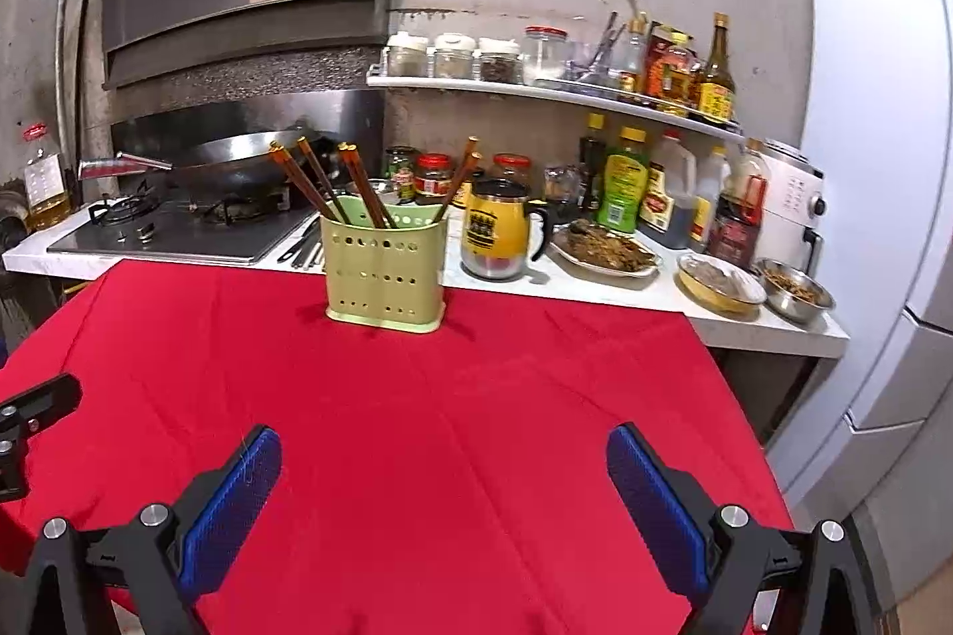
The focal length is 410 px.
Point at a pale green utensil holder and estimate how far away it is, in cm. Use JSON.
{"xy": [383, 275], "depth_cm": 44.4}
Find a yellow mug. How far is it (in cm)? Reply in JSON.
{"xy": [494, 251], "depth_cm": 57.0}
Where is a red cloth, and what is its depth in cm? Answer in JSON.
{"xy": [445, 553], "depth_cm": 25.4}
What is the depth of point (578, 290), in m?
0.594
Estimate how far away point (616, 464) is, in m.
0.104
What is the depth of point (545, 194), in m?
0.849
